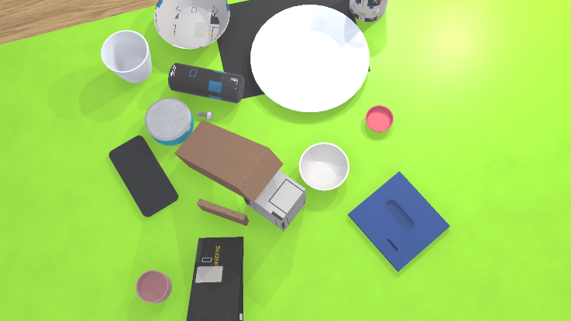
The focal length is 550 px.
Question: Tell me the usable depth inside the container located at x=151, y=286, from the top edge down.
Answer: 2.4 centimeters.

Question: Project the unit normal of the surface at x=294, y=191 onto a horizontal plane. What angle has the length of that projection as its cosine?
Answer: 90°.

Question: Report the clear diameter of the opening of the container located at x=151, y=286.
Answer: 5.2 centimeters.

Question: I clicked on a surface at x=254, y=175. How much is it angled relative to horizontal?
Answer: 53°.

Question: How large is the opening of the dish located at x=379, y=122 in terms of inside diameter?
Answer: 5.0 centimeters.

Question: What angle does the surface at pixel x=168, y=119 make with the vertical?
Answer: 90°.

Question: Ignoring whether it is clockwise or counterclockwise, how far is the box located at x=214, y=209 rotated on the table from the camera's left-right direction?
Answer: 20°.

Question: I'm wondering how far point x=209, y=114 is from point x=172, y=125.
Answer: 7.3 centimeters.

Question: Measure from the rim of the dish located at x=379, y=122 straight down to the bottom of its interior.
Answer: 1.0 centimeters.

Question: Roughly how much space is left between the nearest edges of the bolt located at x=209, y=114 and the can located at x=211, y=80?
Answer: 2.4 centimeters.

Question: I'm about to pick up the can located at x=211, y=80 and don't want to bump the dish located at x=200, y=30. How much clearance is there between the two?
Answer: 2.8 centimeters.

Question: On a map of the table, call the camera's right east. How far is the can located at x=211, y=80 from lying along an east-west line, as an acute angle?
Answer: 13°.

